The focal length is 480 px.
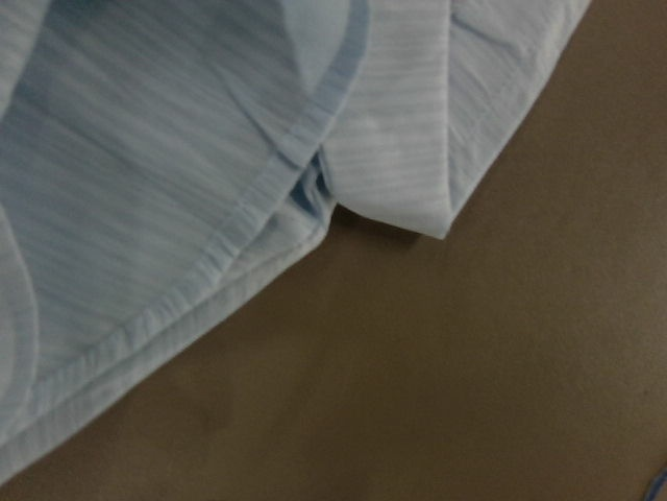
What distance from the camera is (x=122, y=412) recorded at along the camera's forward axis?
0.489 feet

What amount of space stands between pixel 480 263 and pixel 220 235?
0.097m

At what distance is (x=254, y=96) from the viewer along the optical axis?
0.445ft

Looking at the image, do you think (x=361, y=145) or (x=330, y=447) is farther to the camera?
(x=330, y=447)

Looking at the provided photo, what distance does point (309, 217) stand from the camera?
0.148 metres

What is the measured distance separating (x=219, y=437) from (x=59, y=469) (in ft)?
0.156

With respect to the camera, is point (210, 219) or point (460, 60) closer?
point (210, 219)

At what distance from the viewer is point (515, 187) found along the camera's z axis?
0.586 feet

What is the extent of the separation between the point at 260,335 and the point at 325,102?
0.076m

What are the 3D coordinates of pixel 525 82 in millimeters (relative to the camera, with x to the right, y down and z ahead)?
(67, -58, 169)

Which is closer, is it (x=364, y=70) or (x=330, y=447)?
(x=364, y=70)

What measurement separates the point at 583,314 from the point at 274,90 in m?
0.155

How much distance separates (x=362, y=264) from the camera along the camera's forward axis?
16.5 cm

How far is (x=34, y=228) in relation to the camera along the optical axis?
12.8cm

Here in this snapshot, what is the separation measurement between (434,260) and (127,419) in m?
0.114

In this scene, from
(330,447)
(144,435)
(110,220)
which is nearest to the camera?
(110,220)

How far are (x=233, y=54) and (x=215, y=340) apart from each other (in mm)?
86

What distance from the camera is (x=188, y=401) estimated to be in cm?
15.5

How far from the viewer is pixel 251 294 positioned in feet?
0.507

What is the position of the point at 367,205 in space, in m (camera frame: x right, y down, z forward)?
(0.010, -0.013, 0.148)

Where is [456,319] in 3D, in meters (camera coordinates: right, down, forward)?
(0.046, 0.027, 0.182)

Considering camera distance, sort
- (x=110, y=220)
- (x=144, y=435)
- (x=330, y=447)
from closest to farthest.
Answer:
(x=110, y=220) < (x=144, y=435) < (x=330, y=447)

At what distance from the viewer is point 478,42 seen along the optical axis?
161 mm
